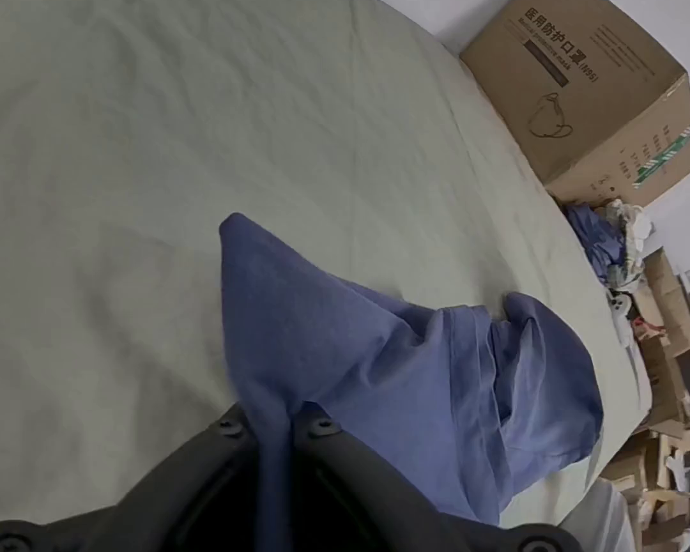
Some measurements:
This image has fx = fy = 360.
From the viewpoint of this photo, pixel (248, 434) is 8.9 centimeters away.
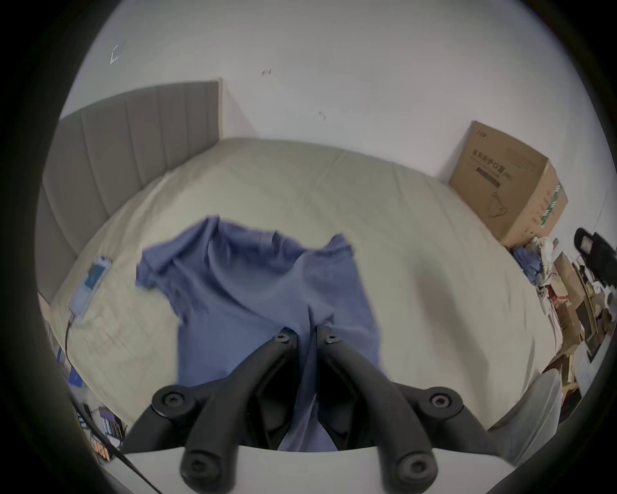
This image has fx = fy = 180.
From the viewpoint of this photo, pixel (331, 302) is 25.4 centimeters away.
